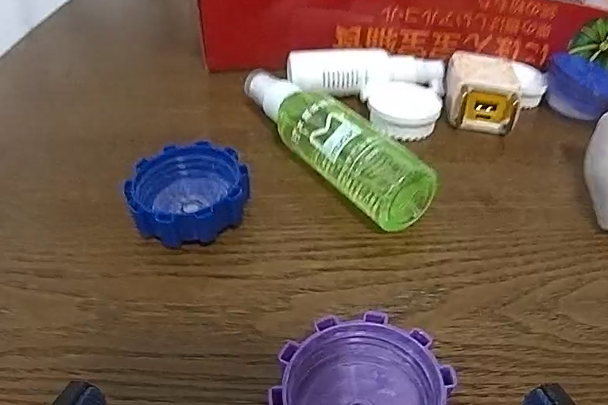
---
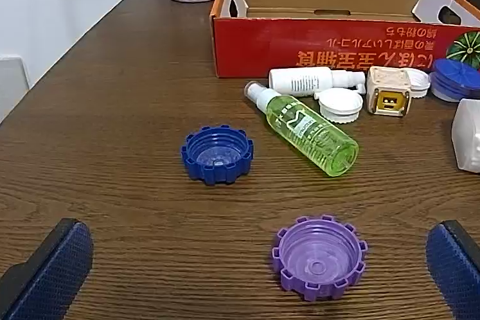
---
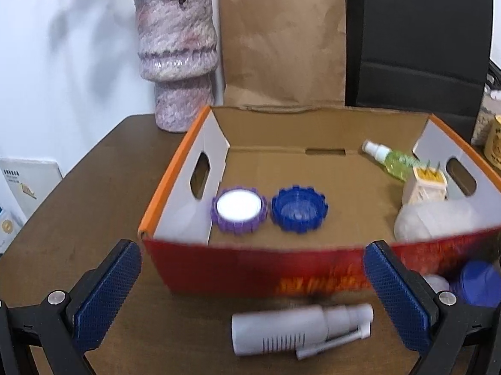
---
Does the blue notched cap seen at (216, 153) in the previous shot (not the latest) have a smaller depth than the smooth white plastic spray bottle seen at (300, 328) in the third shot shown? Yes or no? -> no
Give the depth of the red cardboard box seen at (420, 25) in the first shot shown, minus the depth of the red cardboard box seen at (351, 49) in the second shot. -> -11.4 cm
